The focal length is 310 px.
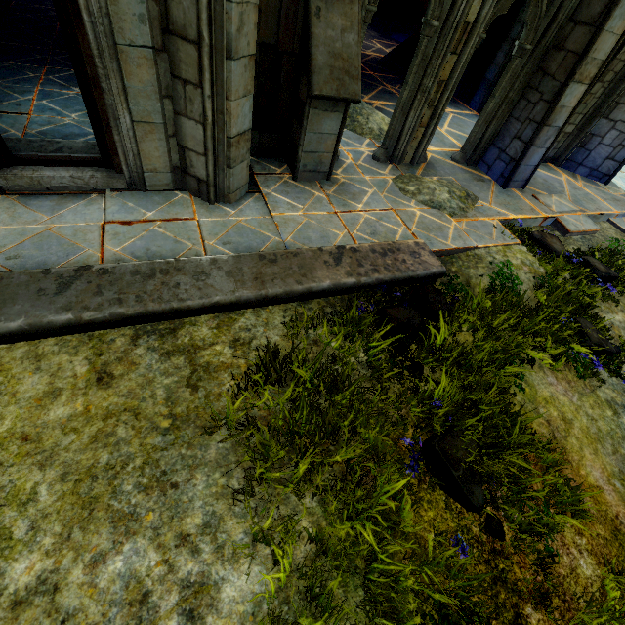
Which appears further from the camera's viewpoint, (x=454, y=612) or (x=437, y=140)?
(x=437, y=140)

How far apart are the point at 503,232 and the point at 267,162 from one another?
14.5 ft

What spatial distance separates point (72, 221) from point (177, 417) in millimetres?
2914

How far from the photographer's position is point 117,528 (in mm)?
2004

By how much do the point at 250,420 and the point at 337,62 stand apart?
462cm

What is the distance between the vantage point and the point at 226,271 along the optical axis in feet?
11.8

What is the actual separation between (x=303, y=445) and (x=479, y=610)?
1.52m

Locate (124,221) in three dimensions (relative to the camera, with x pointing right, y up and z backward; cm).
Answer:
(-238, 116, -395)

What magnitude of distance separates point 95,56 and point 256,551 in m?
4.72

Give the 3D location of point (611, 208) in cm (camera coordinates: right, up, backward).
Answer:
(731, 254, -764)

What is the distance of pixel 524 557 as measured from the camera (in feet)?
8.47

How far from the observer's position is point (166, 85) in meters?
3.60

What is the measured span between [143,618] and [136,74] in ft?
15.4

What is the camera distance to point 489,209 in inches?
244

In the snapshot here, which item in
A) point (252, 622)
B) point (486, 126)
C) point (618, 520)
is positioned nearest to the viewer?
point (252, 622)

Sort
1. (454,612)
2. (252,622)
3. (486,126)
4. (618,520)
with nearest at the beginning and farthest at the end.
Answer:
(252,622)
(454,612)
(618,520)
(486,126)

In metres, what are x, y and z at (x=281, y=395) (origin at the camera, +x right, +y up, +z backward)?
(-0.29, -0.78, -2.96)

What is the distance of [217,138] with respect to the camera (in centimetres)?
392

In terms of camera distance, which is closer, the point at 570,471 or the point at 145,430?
the point at 145,430

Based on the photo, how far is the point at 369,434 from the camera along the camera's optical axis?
2.59 meters

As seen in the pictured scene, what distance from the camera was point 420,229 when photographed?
518cm

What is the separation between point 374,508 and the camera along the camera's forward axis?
7.20 feet

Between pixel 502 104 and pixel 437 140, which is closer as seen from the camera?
pixel 502 104
